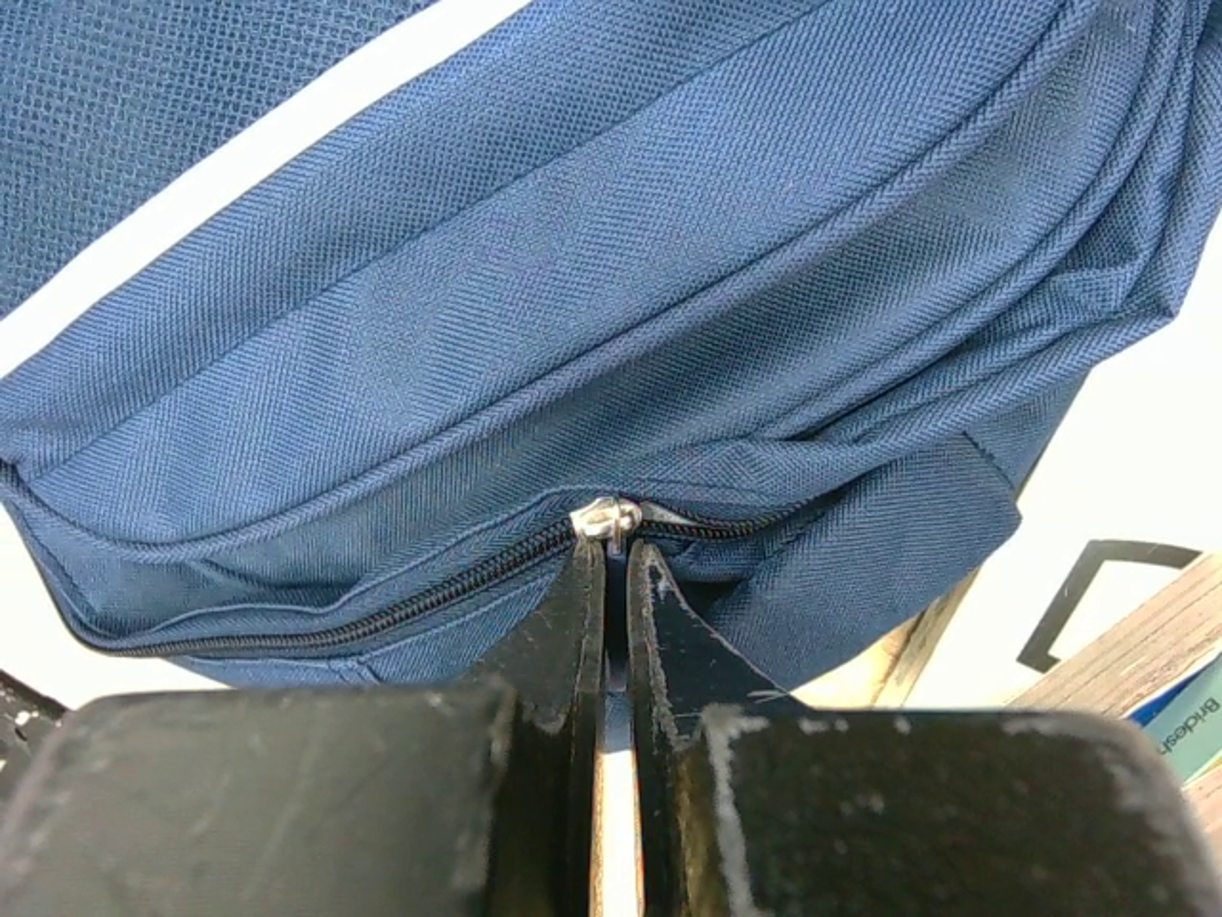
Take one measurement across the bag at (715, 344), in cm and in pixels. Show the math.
Physical size ≈ 20.0 cm
Opposite edges: (50, 344), (1131, 344)
Apparent size = 1131 - 50 = 1081 px
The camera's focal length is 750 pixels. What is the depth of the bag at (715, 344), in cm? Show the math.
Distance from the camera = focal length · physical size / apparent size = 750 · 20.0 / 1081 = 13.9 cm
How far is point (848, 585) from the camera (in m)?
0.17
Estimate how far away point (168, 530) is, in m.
0.15
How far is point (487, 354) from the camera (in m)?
0.13
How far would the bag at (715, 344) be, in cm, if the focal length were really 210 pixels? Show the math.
Distance from the camera = focal length · physical size / apparent size = 210 · 20.0 / 1081 = 3.9 cm
